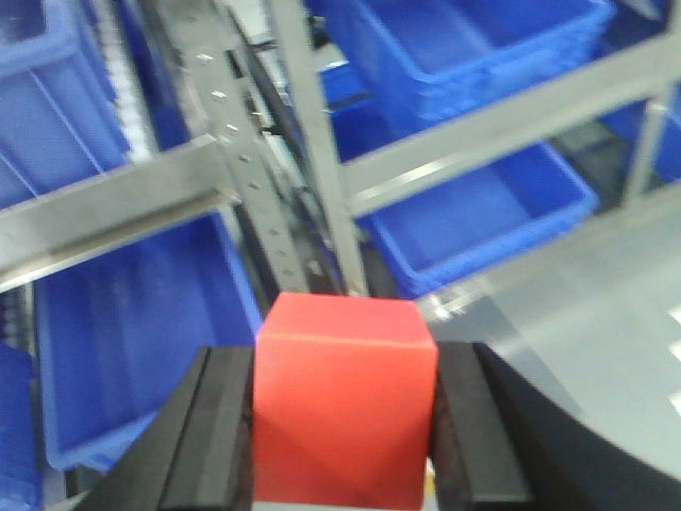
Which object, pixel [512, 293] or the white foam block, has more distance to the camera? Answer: This image doesn't seem to have a white foam block in it.
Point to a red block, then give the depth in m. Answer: [344, 399], 0.099 metres
